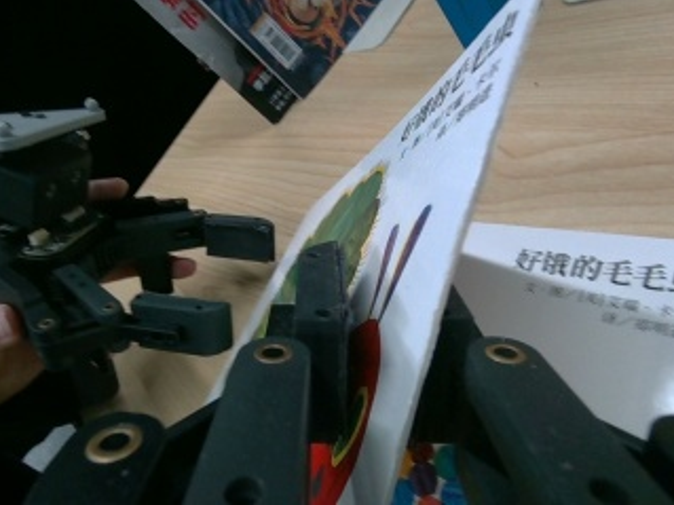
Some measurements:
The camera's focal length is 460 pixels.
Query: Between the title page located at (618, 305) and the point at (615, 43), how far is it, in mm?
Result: 123mm
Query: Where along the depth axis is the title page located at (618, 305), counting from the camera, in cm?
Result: 14cm
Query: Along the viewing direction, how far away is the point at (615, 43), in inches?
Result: 8in
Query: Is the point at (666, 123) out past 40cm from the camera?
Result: No
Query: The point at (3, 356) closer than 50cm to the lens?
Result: Yes
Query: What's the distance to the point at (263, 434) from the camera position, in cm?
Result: 6cm
